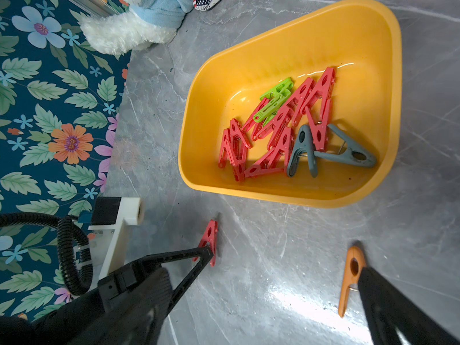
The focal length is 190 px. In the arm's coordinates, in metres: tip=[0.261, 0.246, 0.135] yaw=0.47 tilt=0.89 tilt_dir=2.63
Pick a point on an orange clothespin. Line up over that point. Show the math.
Orange clothespin: at (356, 262)
Spot straight below the gripper: (330, 247)
Error right in the image ≈ 0.023 m
Error up in the image ≈ -0.010 m
Image right, in the arm's axes = (cos(yaw), sin(yaw)) = (cos(0.47), sin(0.47)) = (0.892, 0.453)
Image up, in the arm's axes = (-sin(yaw), cos(yaw)) = (-0.453, 0.892)
Move = error right · image right + error up · image up = 0.023 · (0.892, 0.453) + (-0.010) · (-0.453, 0.892) = (0.025, 0.001) m
Target = tip + move = (0.261, 0.246) + (0.025, 0.001) = (0.286, 0.247) m
Distance to move = √(0.025² + 0.001²) = 0.025 m
Lined up already (within 0.02 m)? 0.025 ≥ 0.02, so no
